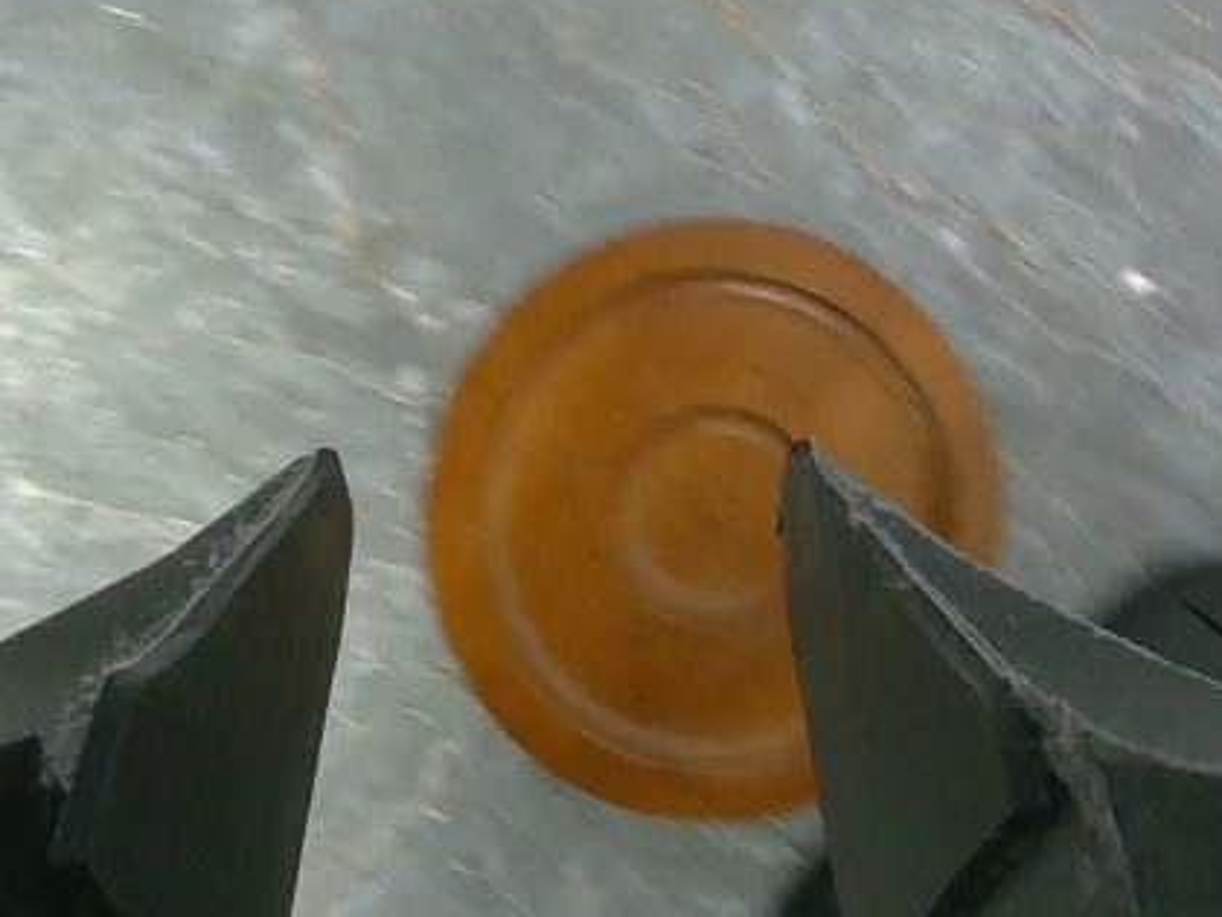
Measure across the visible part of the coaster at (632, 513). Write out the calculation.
Actual size ~ 11.0 cm
Opposite edges: (515, 741), (874, 272)
Size in the image = sqrt((874 - 515)**2 + (741 - 272)**2) = 591 px
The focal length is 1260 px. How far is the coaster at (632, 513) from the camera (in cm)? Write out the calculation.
Distance = focal length * actual size / size in the image = 1260 * 11.0 / 591 = 23.5 cm
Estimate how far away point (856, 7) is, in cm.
25.5
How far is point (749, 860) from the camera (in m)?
0.237
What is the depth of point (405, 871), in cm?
22.7
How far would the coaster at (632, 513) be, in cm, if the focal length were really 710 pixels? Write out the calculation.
Distance = focal length * actual size / size in the image = 710 * 11.0 / 591 = 13.2 cm
